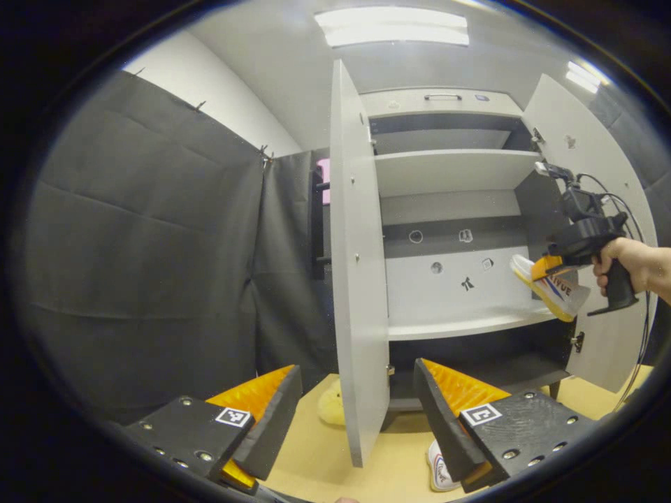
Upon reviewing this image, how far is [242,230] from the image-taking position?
1.04m

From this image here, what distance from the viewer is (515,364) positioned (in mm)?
400

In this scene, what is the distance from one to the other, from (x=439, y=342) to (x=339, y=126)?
2.211ft

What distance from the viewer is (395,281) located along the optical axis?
2.150 ft

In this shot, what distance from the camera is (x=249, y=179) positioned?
116.6 cm

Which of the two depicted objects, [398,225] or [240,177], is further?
[240,177]

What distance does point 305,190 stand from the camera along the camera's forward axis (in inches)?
42.70

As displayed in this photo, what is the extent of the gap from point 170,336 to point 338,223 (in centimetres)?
83.9

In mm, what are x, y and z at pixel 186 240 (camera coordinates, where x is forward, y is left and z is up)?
(777, 615, 53)

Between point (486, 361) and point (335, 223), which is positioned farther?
point (486, 361)

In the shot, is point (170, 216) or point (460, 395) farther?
point (170, 216)

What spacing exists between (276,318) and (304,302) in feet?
0.58

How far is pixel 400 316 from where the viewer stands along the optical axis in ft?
2.05

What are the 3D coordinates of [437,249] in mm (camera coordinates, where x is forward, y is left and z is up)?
(621, -306, 7)

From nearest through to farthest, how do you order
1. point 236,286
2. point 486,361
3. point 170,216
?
point 486,361 < point 170,216 < point 236,286

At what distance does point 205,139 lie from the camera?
0.89 meters

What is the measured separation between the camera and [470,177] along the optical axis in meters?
0.53

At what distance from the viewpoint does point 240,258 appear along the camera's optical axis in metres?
1.02

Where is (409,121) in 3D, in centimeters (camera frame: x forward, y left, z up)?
(54.9, -21.7, 45.5)

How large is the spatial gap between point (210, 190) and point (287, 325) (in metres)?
0.82

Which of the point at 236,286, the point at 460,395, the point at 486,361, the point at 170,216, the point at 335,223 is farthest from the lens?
the point at 236,286

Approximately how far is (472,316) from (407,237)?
1.091 feet

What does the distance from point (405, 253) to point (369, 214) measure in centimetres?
39.7
